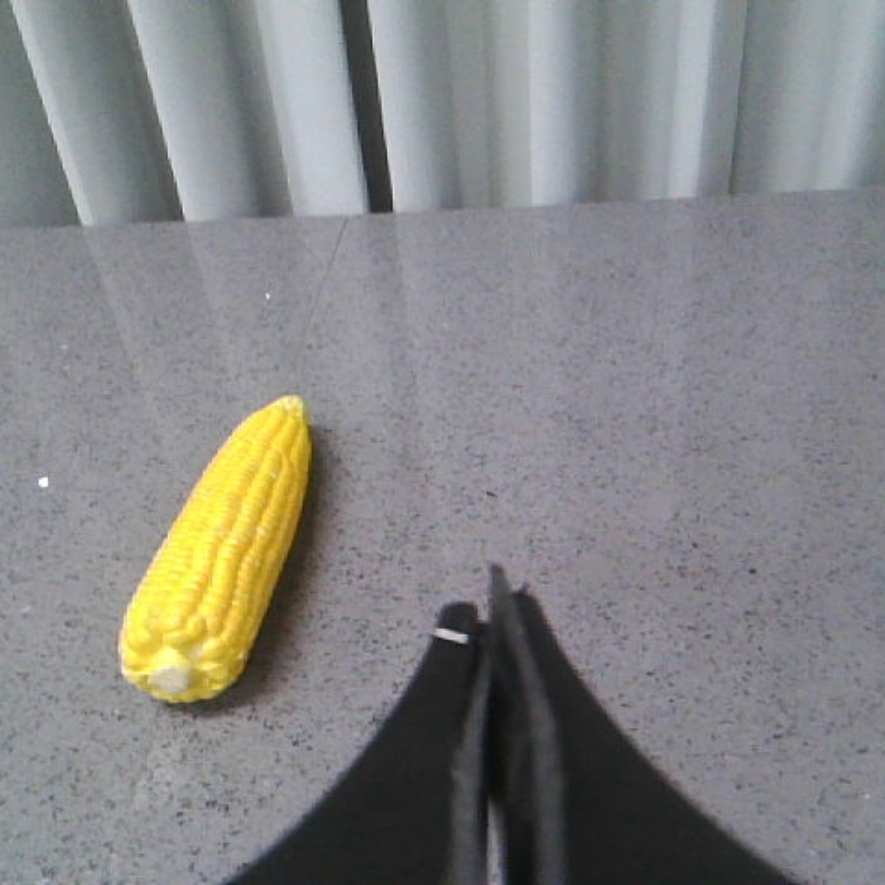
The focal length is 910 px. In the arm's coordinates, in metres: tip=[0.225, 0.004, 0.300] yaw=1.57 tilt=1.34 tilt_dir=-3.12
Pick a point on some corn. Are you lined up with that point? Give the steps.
Corn: pixel (201, 598)
Going straight down, the gripper lands: below the image
Error right in the image: about -0.119 m
Error up in the image: about 0.162 m
Image right, in the arm's axes = (cos(yaw), sin(yaw)) = (cos(1.57), sin(1.57)) = (0.001, 1.000)
Image up, in the arm's axes = (-sin(yaw), cos(yaw)) = (-1.000, 0.001)
Move = error right * image right + error up * image up = -0.119 * (0.001, 1.000) + 0.162 * (-1.000, 0.001) = (-0.162, -0.119) m
Goal = tip + move = (0.225, 0.004) + (-0.162, -0.119) = (0.063, -0.115) m
Distance to move = sqrt((-0.162)^2 + (-0.119)^2) = 0.201 m
Lined up (within 0.02 m)? 0.201 >= 0.02, so no
